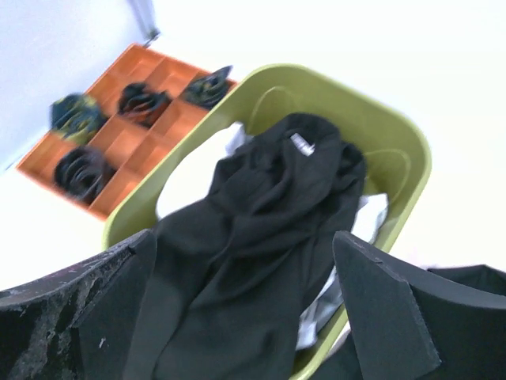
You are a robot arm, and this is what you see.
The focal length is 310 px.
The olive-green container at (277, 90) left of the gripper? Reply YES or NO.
NO
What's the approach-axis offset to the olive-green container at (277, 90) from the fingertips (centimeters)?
35.3 centimeters
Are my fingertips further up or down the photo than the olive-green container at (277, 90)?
down
